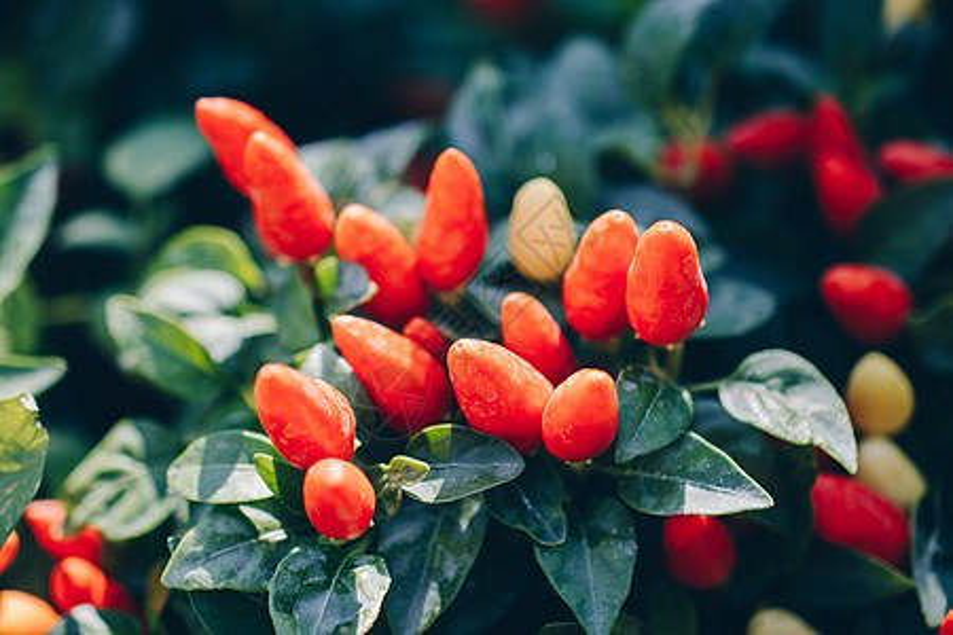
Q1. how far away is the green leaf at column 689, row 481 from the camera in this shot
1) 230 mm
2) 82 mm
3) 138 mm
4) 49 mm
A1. 1) 230 mm

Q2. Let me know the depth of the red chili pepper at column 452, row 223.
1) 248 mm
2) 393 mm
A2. 1) 248 mm

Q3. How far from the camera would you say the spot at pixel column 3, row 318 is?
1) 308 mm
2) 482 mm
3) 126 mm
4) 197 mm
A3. 1) 308 mm

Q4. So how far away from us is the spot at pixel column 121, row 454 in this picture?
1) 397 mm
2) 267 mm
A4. 2) 267 mm

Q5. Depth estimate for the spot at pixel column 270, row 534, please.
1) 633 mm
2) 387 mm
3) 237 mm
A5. 3) 237 mm

